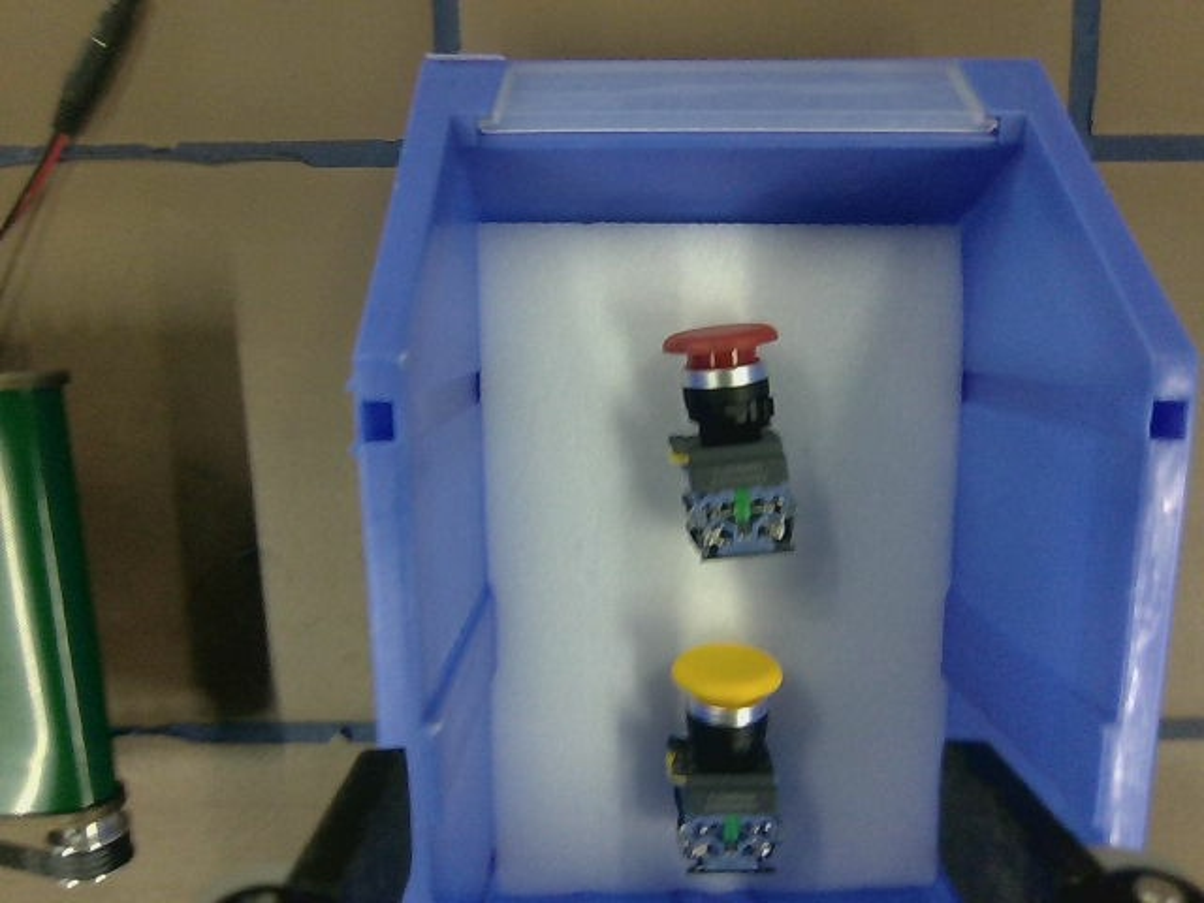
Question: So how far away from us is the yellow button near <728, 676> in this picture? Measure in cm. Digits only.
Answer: 31.3

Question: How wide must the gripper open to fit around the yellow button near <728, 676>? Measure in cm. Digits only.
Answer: 3.9

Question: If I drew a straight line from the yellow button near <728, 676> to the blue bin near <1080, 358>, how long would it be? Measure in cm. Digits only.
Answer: 15.5

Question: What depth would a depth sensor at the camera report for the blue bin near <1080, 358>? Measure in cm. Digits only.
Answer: 24.1

